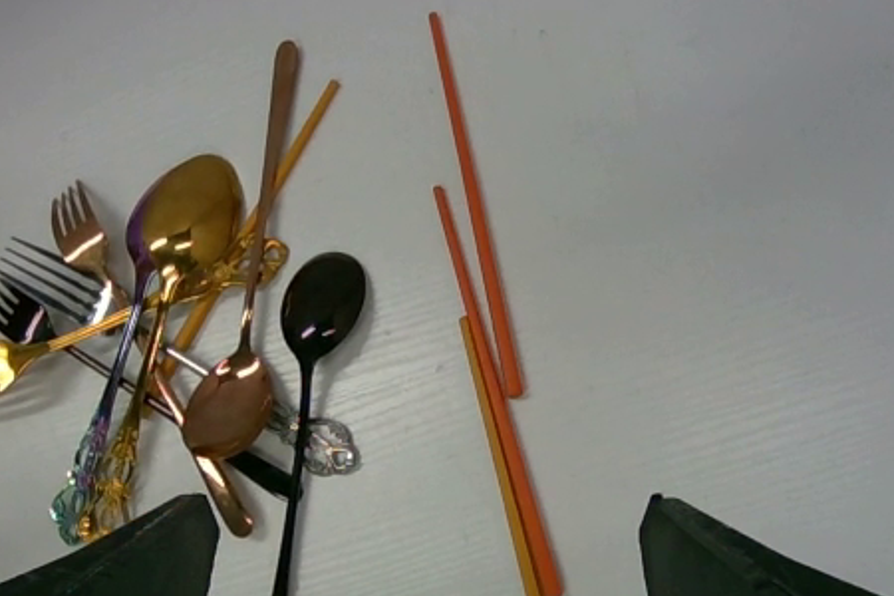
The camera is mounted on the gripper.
Operator: Which half of the photo would you search to find the black spoon at pixel <302, 438>, left or right?
Robot: left
Operator: Say the gold spoon at pixel <185, 215> is blown rightward. Does it drift toward the middle or the edge of the image?
Robot: the middle
Operator: Does hugging the right side of the frame give more or less clearance from the gold spoon at pixel <185, 215> than hugging the left side?
Robot: more
Operator: Treating the image as a 2D array with row 0 at the bottom, is the black spoon at pixel <302, 438> in a lower-numbered row than the gold spoon at pixel <185, 215>?
Robot: yes
